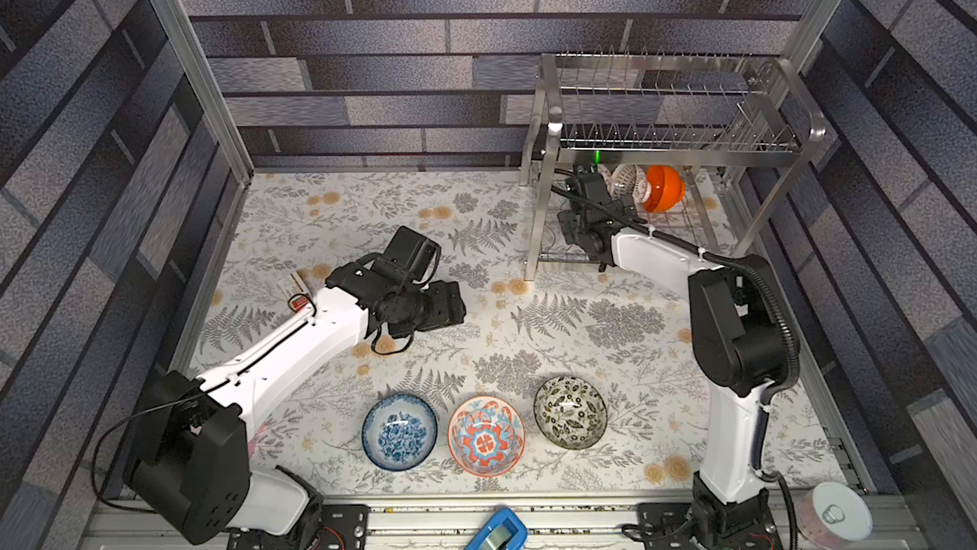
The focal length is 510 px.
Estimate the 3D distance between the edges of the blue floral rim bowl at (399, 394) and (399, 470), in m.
0.115
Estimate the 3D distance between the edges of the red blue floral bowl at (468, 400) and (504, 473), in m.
0.122
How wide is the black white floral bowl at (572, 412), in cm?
11.4
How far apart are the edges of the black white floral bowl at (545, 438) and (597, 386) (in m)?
0.122
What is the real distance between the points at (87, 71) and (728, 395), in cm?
96.4
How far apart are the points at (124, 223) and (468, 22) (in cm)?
70.4
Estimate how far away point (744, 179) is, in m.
1.269
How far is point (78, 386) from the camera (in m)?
0.740
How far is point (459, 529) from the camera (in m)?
0.773
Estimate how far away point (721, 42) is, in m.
1.023
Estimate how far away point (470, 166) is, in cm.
126.9
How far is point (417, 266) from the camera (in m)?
0.677
